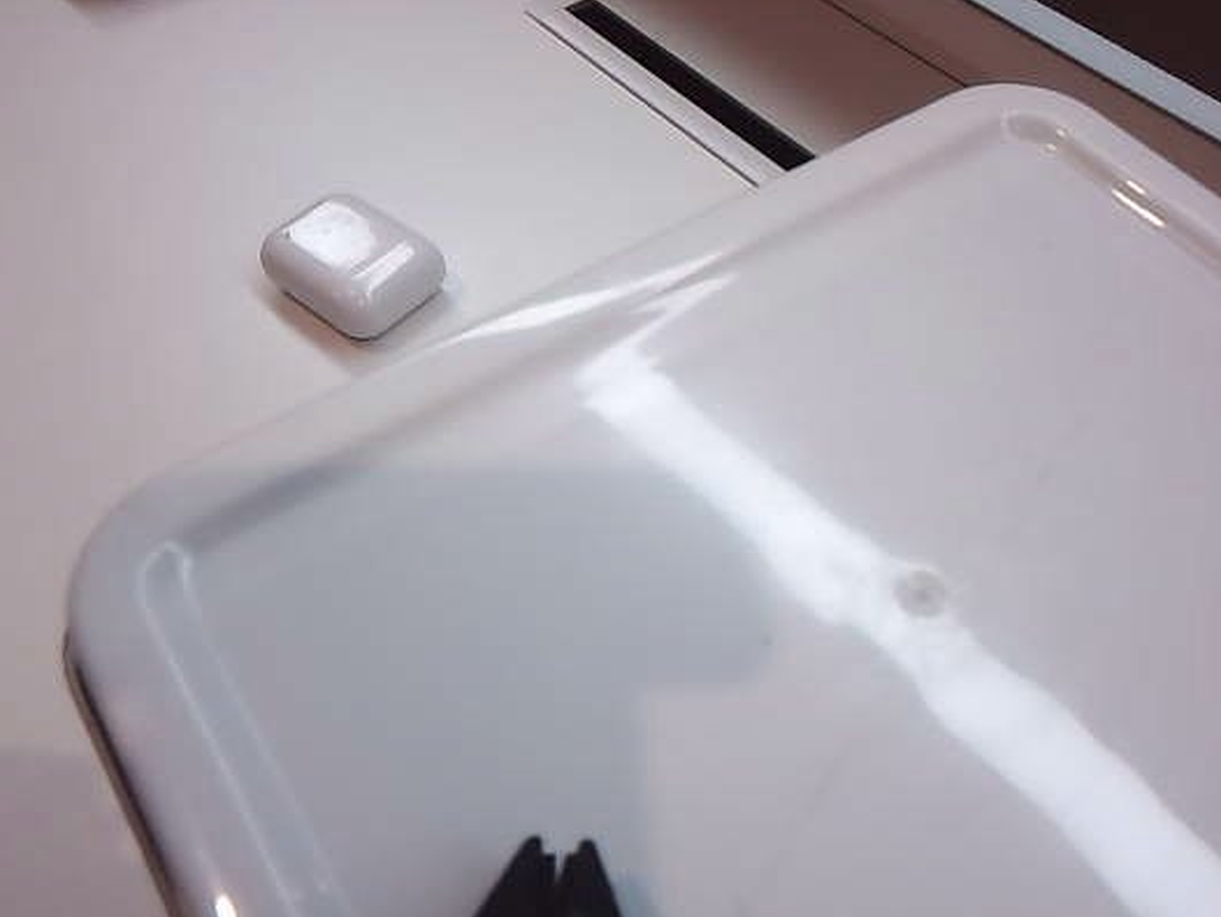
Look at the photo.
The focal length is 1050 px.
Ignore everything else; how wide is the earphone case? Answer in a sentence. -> It measures about 5.2 cm.
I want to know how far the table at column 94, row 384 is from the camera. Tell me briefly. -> 34.4 cm from the camera.
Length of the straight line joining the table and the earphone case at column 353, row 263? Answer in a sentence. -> That's roughly 9.2 cm.
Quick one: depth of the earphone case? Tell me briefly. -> Depth: 34.7 cm.
